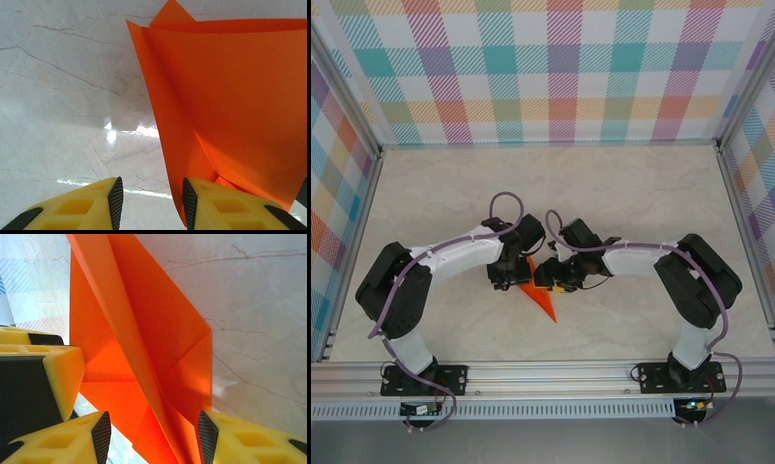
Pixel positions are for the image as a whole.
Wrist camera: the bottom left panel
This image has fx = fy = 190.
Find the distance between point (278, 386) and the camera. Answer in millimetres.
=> Its depth is about 74 millimetres.
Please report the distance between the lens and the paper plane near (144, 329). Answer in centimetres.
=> The depth is 10.8 centimetres.
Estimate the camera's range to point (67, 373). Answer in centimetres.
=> It's 9.0 centimetres away.
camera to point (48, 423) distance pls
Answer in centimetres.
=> That's 8.4 centimetres.
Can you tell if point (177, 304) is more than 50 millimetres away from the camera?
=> yes
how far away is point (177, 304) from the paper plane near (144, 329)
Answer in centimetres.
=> Roughly 2.4 centimetres in a straight line.
